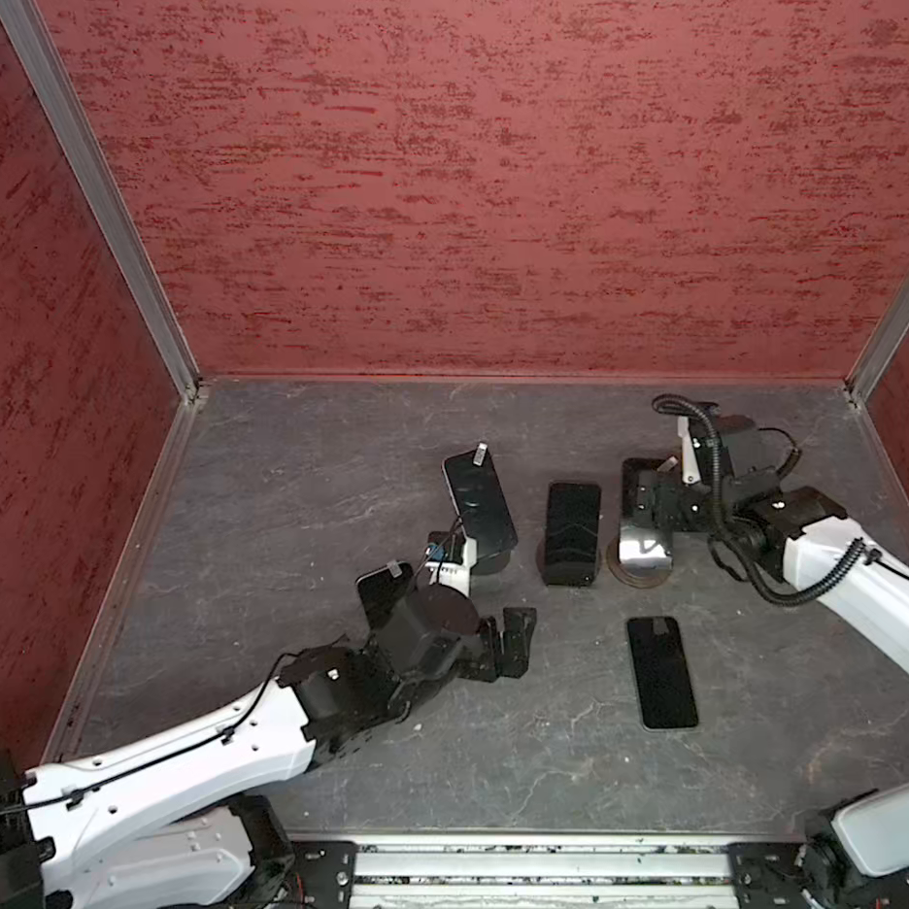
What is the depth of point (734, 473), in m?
0.668
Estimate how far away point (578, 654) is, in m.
0.923
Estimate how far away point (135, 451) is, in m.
1.104
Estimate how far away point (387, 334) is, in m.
1.187
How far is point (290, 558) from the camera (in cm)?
101.2
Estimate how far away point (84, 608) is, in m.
0.971
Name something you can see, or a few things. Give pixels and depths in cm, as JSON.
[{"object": "white-edged black phone", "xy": [666, 693], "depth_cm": 88.5}, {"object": "black phone on wooden stand", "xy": [572, 509], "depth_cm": 95.1}]
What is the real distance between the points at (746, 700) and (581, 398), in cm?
54.5
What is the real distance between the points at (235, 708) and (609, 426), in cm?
79.1
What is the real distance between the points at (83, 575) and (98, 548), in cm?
4.6
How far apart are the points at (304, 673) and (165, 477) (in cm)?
71.6
